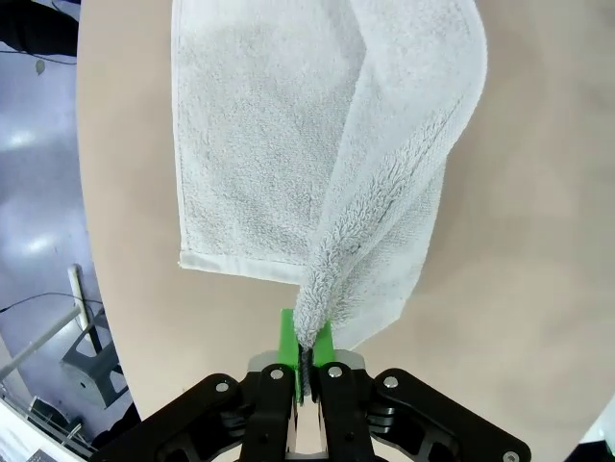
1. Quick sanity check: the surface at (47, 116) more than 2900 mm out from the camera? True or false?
False.
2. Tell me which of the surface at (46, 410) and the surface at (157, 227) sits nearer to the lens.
surface at (157, 227)
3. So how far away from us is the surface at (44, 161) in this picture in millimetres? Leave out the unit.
1388
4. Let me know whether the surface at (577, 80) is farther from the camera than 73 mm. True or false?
True.
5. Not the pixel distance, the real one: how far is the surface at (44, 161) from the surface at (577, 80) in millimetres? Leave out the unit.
1962
